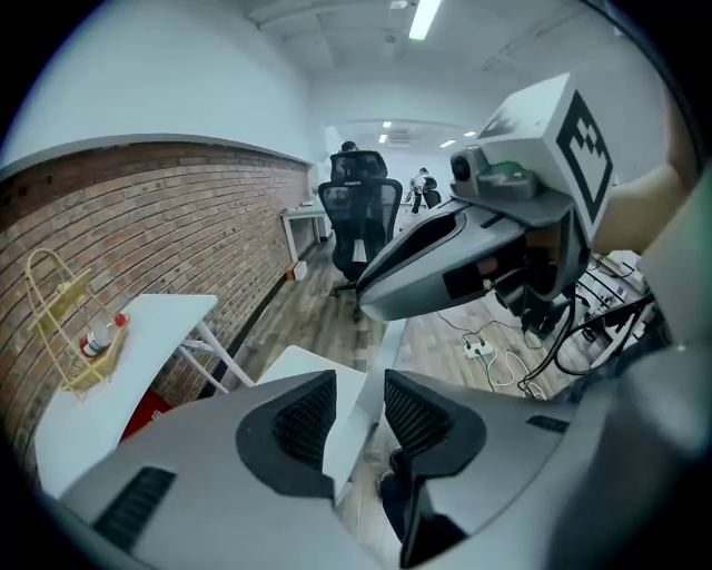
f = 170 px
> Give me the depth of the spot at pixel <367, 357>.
roughly 106.8 cm
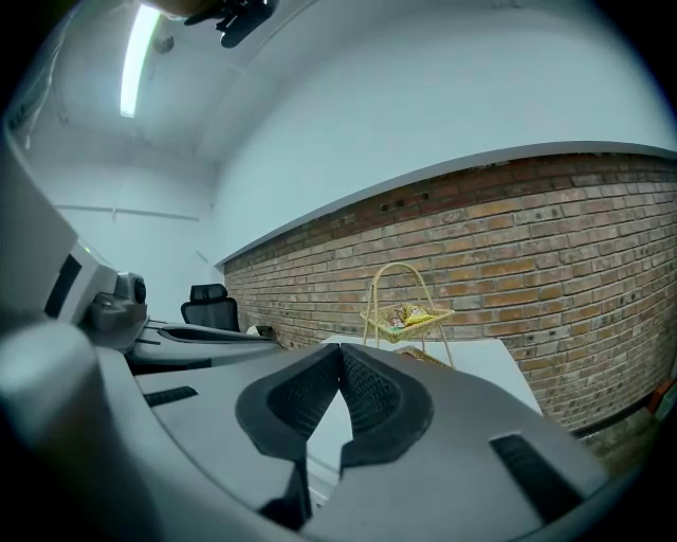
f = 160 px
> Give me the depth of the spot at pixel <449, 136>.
roughly 42.4 cm
